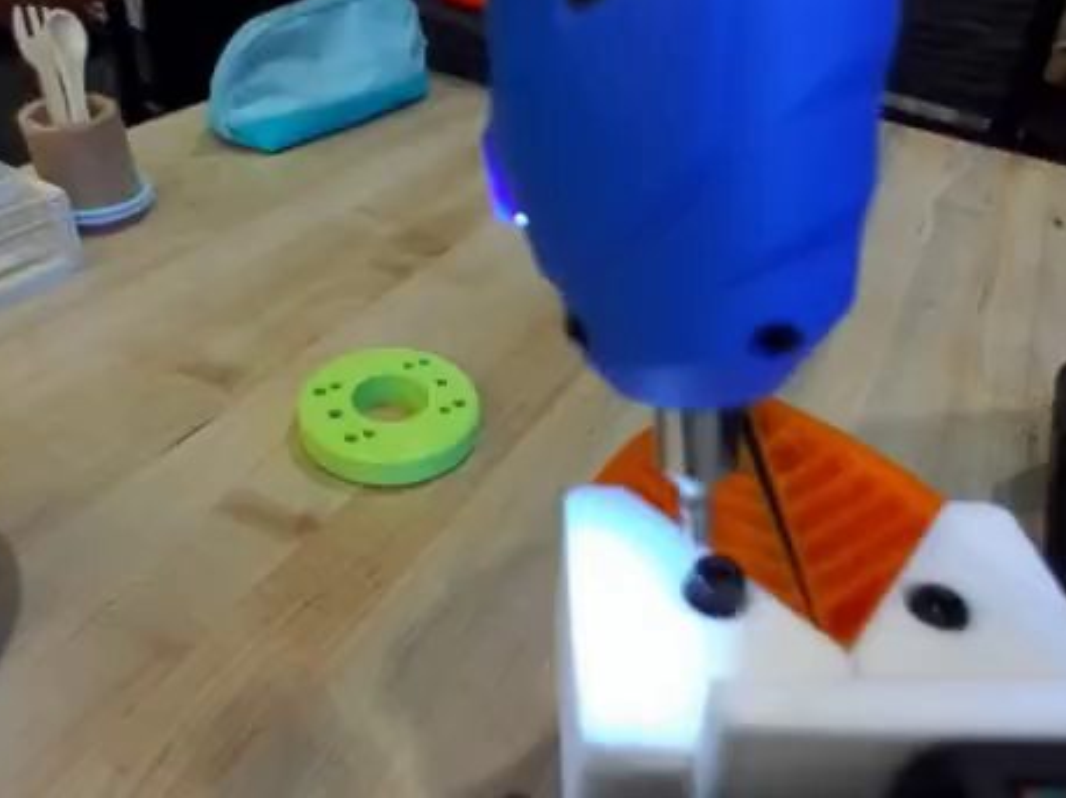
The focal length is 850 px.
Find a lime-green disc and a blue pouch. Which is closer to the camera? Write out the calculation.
Lime-green disc: pixel (387, 410), depth ≈ 43.2 cm
Blue pouch: pixel (324, 66), depth ≈ 69.4 cm
Depths: 43.2 < 69.4
Closer: lime-green disc
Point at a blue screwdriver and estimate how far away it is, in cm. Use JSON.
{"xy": [694, 173], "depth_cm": 8.8}
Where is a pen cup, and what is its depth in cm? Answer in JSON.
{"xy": [84, 157], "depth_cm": 52.9}
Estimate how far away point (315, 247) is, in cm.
56.4
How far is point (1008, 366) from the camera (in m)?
0.522
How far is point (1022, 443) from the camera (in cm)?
46.5
